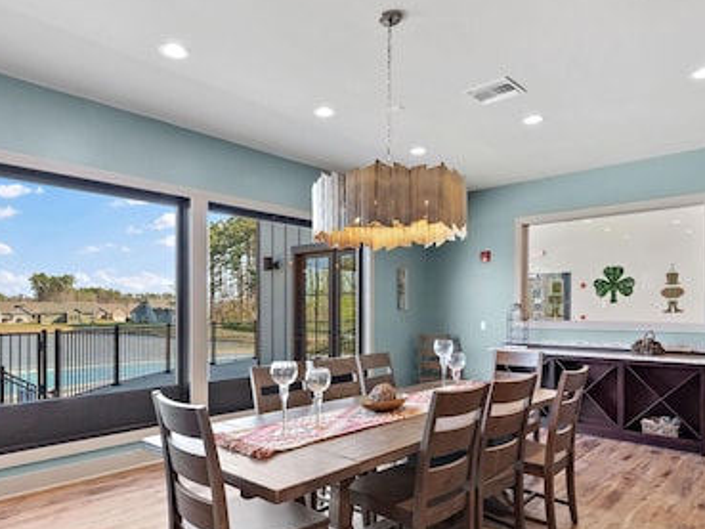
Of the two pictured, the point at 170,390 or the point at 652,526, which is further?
the point at 170,390

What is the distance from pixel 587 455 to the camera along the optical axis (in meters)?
4.35

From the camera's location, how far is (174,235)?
4458 millimetres

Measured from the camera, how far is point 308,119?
4229 millimetres

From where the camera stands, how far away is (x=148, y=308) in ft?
16.9

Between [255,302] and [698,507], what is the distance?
221 inches

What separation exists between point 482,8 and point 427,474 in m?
2.29

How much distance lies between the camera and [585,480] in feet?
12.2

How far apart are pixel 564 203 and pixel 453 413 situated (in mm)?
4435

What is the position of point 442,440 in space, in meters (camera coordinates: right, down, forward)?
(0.37, 0.74, 2.05)

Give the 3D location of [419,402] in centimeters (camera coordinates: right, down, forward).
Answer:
(39, 83, 295)

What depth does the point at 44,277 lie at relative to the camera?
4826mm

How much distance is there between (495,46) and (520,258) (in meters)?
3.43

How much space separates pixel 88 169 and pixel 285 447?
288 centimetres

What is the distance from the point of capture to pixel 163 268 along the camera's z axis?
180 inches

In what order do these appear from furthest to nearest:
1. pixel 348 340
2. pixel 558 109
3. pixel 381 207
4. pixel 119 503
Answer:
pixel 348 340
pixel 558 109
pixel 119 503
pixel 381 207

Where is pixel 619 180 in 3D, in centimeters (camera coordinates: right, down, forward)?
(281, -86, 545)

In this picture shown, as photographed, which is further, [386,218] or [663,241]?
[663,241]

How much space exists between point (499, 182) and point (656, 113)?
216cm

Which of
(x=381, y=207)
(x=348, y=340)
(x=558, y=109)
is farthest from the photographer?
(x=348, y=340)

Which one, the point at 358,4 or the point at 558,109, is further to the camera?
the point at 558,109

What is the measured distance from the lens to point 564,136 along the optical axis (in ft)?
15.2

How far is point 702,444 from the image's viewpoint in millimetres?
4289
